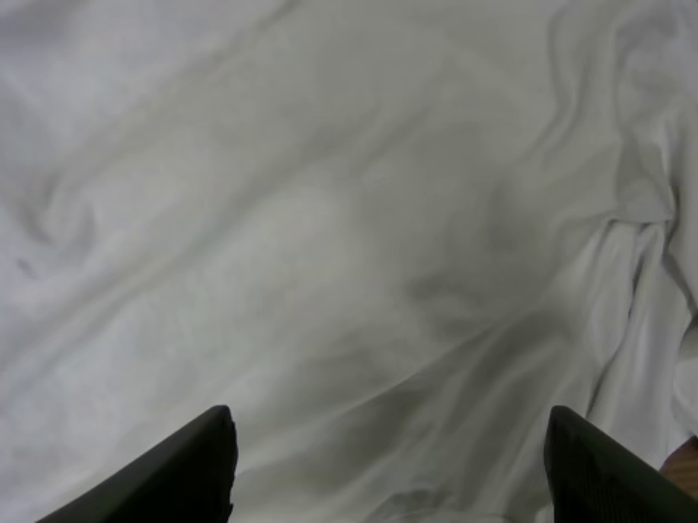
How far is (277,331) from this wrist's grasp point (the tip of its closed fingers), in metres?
0.12

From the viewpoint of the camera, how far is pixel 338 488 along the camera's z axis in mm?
228

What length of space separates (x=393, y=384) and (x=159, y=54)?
0.553 feet

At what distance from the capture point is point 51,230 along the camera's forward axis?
177mm

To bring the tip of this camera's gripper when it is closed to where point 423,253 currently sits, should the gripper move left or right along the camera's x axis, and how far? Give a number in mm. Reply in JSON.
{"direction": "right", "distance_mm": 27}

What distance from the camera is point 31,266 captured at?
17.8 centimetres

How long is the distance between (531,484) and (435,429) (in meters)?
0.08

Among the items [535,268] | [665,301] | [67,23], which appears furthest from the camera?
[665,301]

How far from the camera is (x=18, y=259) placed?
0.18m

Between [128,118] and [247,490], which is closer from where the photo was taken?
[128,118]

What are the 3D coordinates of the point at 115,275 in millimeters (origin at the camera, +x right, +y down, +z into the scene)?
(-87, 5, 185)

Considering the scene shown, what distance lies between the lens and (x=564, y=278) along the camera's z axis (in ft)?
0.80

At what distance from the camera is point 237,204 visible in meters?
0.19

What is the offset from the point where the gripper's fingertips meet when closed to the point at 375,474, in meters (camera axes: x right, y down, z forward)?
(0.005, 0.072, 0.138)

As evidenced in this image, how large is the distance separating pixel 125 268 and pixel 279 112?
0.275 ft

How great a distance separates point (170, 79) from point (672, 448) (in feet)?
1.19

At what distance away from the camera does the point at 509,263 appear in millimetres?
233

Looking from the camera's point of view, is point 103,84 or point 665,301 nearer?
point 103,84

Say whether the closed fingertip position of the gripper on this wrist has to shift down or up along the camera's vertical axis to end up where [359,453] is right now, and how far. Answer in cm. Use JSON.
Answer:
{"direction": "down", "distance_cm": 5.9}

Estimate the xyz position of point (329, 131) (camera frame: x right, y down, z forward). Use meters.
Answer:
(-0.008, -0.054, 0.197)

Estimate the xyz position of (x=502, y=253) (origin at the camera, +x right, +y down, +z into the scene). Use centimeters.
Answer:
(7.7, -0.4, 23.1)

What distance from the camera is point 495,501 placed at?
10.17 inches

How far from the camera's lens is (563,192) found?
234 mm

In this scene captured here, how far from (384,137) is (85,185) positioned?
116 mm

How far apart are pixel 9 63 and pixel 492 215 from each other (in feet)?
0.64

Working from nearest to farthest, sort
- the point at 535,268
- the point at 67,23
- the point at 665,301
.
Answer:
the point at 67,23
the point at 535,268
the point at 665,301

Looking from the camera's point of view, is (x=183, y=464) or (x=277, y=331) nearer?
(x=183, y=464)
